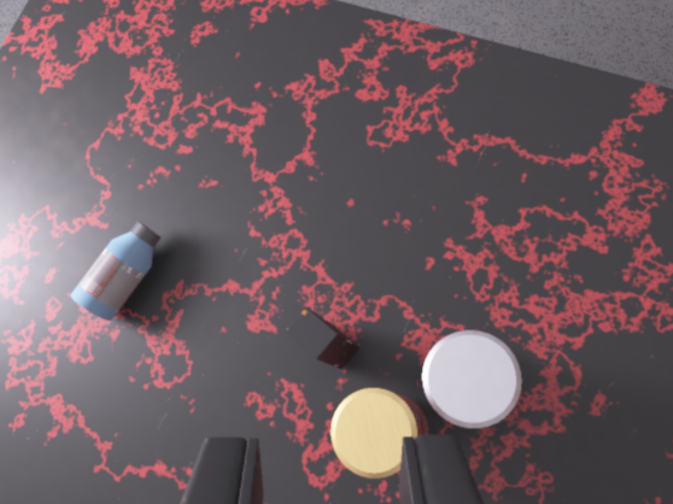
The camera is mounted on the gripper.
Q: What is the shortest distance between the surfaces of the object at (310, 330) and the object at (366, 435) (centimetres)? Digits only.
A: 4
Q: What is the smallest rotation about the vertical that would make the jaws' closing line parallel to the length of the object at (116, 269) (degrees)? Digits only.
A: 53
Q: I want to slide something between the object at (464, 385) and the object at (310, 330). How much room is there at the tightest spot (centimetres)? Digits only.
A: 7
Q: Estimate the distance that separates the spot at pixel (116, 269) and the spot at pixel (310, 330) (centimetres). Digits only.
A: 24
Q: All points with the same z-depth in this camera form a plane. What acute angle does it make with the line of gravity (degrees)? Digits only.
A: 70
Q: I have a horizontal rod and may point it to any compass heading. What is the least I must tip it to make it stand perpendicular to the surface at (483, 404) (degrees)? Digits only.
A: 90
